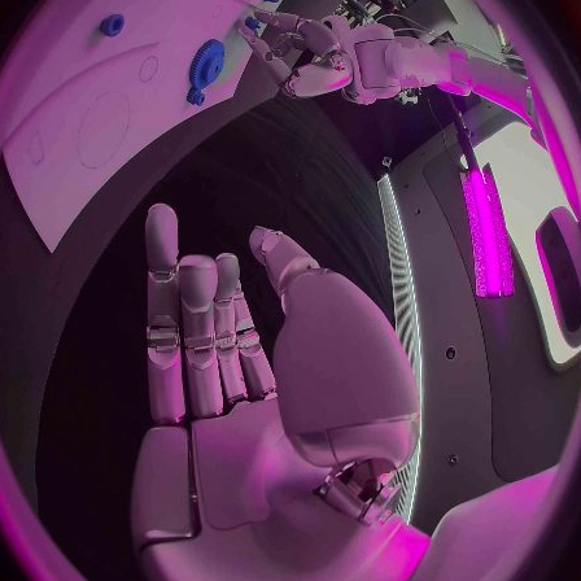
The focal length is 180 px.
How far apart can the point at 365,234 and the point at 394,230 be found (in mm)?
812

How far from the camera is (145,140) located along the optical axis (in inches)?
5.55

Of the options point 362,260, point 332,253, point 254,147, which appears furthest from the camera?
point 362,260

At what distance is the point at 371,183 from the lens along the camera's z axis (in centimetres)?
243.7

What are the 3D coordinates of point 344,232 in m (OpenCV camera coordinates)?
(0.439, -0.376, 1.360)

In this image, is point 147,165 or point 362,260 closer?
point 147,165

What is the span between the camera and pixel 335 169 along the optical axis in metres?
1.60

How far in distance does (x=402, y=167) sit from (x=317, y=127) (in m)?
1.65

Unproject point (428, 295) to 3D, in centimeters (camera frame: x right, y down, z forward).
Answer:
(135.7, 2.6, 141.5)

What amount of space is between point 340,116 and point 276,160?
6.155 ft

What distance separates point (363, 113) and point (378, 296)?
2.16m

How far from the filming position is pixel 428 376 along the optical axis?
1.15 metres

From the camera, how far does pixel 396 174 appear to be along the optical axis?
7.746ft

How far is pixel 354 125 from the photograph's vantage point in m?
2.09

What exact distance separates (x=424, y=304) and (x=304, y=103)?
2.22 metres

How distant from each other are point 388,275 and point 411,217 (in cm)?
74.7

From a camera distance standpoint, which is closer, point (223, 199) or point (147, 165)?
point (147, 165)

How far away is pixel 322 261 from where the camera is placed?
107.2 cm

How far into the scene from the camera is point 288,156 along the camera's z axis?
3.696 feet

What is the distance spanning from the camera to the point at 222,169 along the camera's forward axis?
2.452 feet

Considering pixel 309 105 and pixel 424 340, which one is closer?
pixel 424 340

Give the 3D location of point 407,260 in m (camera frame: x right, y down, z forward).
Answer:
(1.379, -0.292, 1.787)

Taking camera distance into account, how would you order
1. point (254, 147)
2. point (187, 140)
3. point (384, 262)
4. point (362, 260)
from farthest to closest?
1. point (384, 262)
2. point (362, 260)
3. point (254, 147)
4. point (187, 140)
